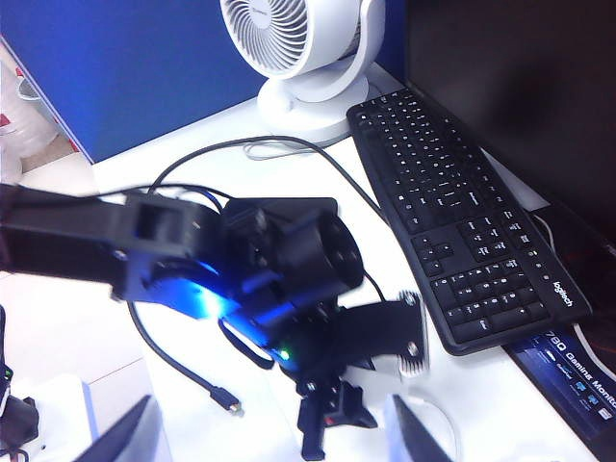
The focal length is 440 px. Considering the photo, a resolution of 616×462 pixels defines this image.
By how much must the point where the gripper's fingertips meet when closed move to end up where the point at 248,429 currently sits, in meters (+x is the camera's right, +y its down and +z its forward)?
(-0.065, 0.190, 0.404)

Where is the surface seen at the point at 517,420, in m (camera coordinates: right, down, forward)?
(0.198, 0.185, 0.427)

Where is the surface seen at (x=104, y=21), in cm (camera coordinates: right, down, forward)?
(-28.6, -28.4, 60.1)

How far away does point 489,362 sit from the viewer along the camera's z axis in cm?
46.5

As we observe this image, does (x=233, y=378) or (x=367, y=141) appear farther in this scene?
(x=367, y=141)

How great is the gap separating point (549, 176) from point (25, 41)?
644 mm

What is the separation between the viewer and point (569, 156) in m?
0.361

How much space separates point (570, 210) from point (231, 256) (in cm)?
30.6

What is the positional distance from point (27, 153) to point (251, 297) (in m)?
1.949

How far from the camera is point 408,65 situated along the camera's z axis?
0.530 meters

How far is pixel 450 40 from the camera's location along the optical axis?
0.430 meters

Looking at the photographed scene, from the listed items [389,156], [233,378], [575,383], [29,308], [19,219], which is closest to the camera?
[19,219]

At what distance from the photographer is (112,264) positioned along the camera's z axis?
0.256m

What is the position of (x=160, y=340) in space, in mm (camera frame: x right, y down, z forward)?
(-202, 146, 577)

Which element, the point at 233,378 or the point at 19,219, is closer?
the point at 19,219

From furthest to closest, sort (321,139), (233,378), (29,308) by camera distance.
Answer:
(29,308) → (321,139) → (233,378)

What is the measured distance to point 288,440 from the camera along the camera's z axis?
48.5cm

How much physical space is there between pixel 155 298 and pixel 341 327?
0.481ft

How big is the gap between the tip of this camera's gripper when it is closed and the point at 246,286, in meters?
0.194

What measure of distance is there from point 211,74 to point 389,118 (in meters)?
0.303

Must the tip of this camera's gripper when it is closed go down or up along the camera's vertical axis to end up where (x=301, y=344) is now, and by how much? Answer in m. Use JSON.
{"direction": "down", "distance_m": 0.050}

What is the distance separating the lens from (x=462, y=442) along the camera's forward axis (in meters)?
0.422

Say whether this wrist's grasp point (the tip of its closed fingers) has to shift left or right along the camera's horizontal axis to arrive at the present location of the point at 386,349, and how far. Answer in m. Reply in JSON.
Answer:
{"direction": "right", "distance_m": 0.062}

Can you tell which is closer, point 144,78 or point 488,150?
point 488,150

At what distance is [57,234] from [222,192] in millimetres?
434

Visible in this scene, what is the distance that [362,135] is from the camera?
682mm

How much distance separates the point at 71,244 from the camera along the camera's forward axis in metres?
0.247
